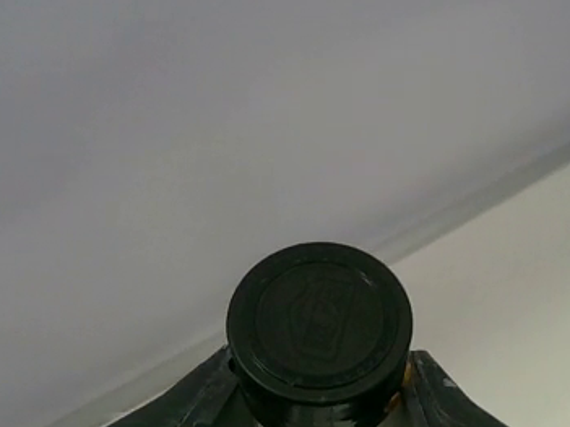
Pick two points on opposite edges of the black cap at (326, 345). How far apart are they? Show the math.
Real span ≈ 2.9 cm
Opposite edges: (229, 345), (408, 345)
Apparent span = 408 - 229 = 179 px
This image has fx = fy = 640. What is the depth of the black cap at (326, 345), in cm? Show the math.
Distance = focal length × real span / apparent span = 640 × 2.9 / 179 = 10.4 cm
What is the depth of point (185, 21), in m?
0.362
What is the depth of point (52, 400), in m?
0.539
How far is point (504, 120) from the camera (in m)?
0.586
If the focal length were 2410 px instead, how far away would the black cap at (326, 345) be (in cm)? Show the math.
Distance = focal length × real span / apparent span = 2410 × 2.9 / 179 = 39.0 cm
